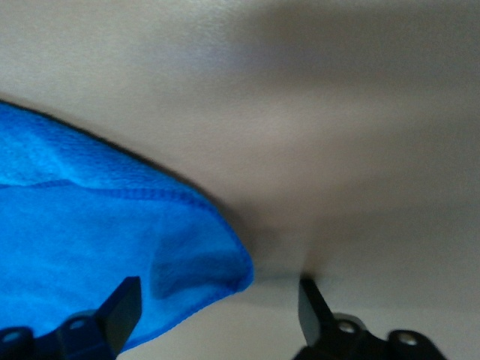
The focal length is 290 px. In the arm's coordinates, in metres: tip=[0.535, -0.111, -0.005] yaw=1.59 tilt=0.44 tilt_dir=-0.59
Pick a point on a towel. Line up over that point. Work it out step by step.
Towel: pixel (98, 240)
Spot straight below the gripper: (222, 286)
Error right in the image ≈ -0.074 m
Error up in the image ≈ 0.021 m
Image right, in the arm's axes = (cos(yaw), sin(yaw)) = (cos(1.59), sin(1.59)) = (-0.019, 1.000)
Image up, in the arm's axes = (-sin(yaw), cos(yaw)) = (-1.000, -0.019)
Move = error right × image right + error up × image up = -0.074 × (-0.019, 1.000) + 0.021 × (-1.000, -0.019) = (-0.020, -0.074) m
Target = tip + move = (0.535, -0.111) + (-0.020, -0.074) = (0.515, -0.185) m
Length of the move = √((-0.020)² + (-0.074)²) = 0.077 m
Already lined up (within 0.02 m)? 0.077 ≥ 0.02, so no
